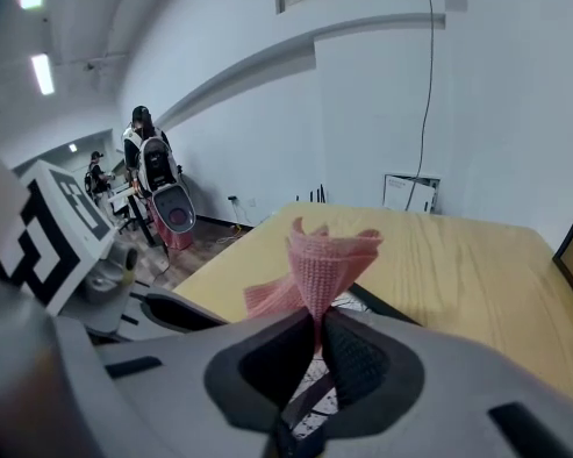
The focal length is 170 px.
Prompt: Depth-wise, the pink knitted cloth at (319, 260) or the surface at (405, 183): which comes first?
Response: the pink knitted cloth at (319, 260)

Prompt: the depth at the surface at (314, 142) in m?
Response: 1.011 metres

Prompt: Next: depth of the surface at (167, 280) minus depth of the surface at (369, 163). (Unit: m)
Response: 0.621 metres

